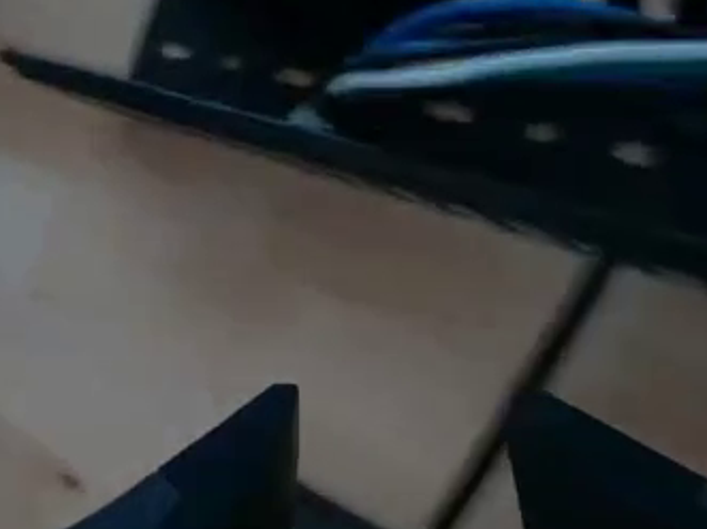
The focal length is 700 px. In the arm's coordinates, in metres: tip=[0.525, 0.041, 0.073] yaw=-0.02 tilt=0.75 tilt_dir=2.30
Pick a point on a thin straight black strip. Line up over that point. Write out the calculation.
Thin straight black strip: at (577, 308)
Going straight down, the gripper lands at: (526, 415)
Offset right in the picture ≈ 0.013 m
Offset up in the picture ≈ 0.024 m
Picture right, in the arm's axes = (cos(yaw), sin(yaw)) = (cos(-0.02), sin(-0.02)) = (1.000, -0.020)
Picture up, in the arm's axes = (-sin(yaw), cos(yaw)) = (0.020, 1.000)
Move = offset right × picture right + offset up × picture up = 0.013 × (1.000, -0.020) + 0.024 × (0.020, 1.000) = (0.013, 0.024) m
New position = tip + move = (0.525, 0.041) + (0.013, 0.024) = (0.538, 0.065) m
Distance to move = √(0.013² + 0.024²) = 0.027 m
Lined up before moving (within 0.02 m)? 0.027 ≥ 0.02, so no
